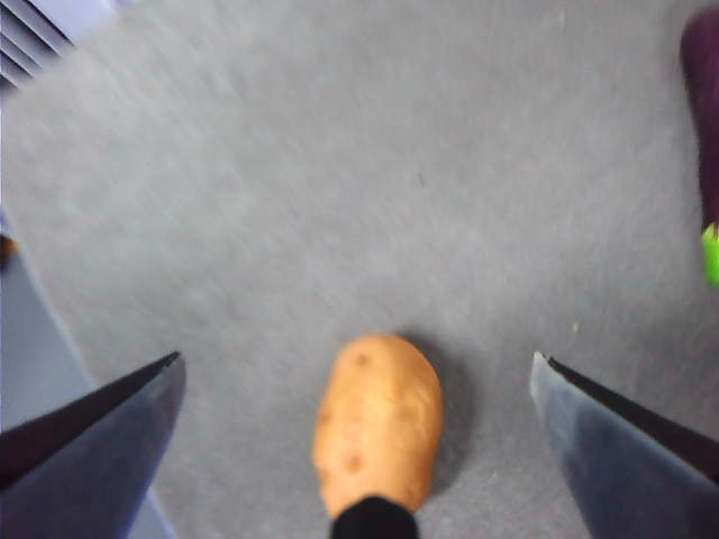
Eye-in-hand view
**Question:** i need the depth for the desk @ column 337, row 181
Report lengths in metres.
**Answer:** About 0.330 metres.

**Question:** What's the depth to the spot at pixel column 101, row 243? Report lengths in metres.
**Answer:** About 0.361 metres from the camera.

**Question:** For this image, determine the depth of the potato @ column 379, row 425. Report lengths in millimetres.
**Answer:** Maybe 223 millimetres.

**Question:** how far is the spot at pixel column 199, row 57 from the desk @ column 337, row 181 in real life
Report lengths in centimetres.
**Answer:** roughly 16.4 centimetres

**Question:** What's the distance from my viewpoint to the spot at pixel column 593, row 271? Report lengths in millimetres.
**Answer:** Roughly 276 millimetres.

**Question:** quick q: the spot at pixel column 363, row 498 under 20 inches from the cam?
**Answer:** Yep

